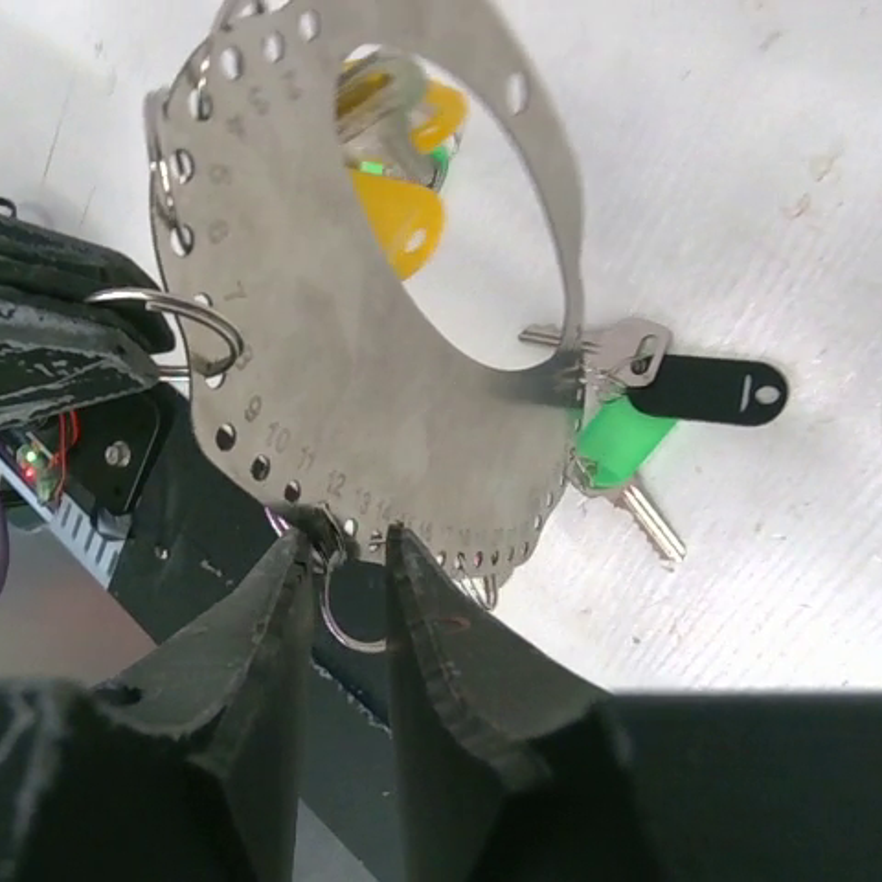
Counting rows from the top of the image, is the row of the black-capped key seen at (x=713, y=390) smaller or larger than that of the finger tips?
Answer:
The row number is smaller for the black-capped key seen at (x=713, y=390).
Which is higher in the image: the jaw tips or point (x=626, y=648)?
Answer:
In the image, the jaw tips appear higher than point (x=626, y=648).
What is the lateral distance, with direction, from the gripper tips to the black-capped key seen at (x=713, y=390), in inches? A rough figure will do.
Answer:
My estimate is 5 in right.
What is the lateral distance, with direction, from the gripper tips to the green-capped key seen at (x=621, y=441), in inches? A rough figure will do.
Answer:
My estimate is 4 in right.
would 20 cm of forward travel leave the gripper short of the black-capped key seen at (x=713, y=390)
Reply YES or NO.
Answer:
NO
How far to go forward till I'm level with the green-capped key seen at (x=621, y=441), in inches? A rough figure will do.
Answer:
The green-capped key seen at (x=621, y=441) is 4 in ahead.
